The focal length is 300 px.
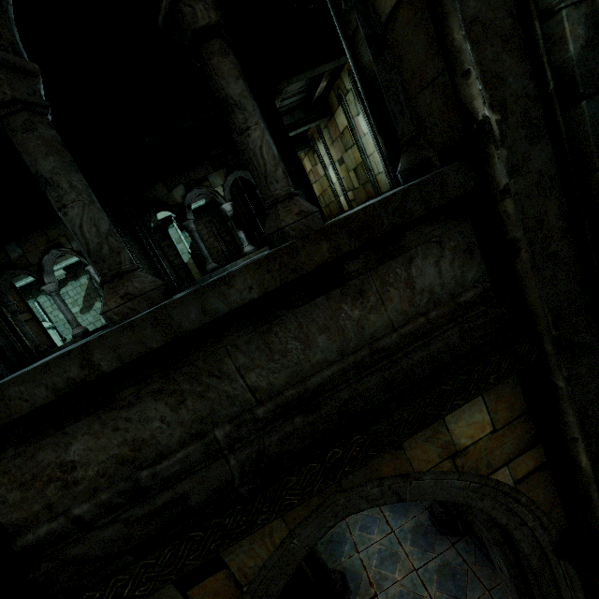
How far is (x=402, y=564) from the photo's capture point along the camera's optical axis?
5.48m

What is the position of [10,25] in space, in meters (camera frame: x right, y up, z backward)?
(-1.32, 1.25, -1.37)

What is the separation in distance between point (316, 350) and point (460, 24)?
5.20 ft

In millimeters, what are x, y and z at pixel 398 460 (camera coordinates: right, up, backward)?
(605, -983, -1834)

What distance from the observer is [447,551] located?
536cm

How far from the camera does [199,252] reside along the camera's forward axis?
689 cm

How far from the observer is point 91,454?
4.76ft

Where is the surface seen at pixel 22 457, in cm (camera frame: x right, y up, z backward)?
(-129, -73, -139)

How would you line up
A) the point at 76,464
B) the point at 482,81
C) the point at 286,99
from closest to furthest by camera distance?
the point at 482,81 → the point at 76,464 → the point at 286,99

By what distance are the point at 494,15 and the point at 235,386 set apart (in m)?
2.09

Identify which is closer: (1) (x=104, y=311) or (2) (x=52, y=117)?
(1) (x=104, y=311)

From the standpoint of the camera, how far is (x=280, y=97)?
8.09m

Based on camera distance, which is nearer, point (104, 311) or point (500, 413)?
point (104, 311)

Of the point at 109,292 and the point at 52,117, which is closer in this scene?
the point at 109,292

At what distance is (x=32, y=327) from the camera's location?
668 cm

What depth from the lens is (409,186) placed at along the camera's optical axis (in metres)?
1.46

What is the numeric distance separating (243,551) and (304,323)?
4.46 ft

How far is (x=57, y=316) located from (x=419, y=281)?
805 inches

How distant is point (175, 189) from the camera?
6586 millimetres

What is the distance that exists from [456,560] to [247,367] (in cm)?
629

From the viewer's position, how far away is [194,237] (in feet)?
22.4

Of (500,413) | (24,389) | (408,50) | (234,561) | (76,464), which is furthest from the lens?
(500,413)

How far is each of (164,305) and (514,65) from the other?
1.92 m
